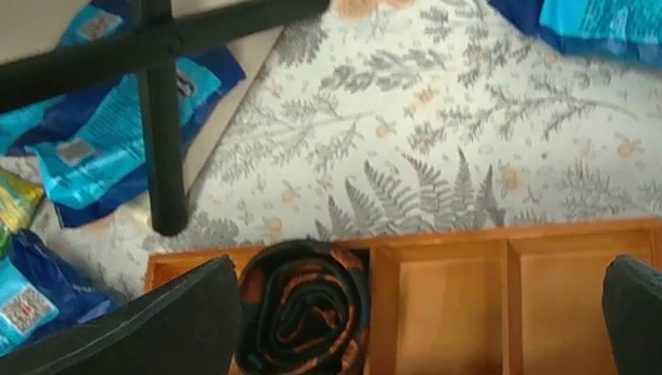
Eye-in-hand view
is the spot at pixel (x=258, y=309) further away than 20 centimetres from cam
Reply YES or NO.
YES
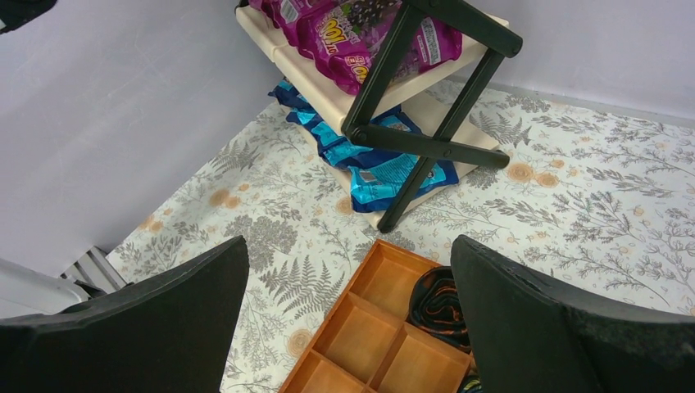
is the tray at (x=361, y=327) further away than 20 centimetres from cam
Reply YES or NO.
YES
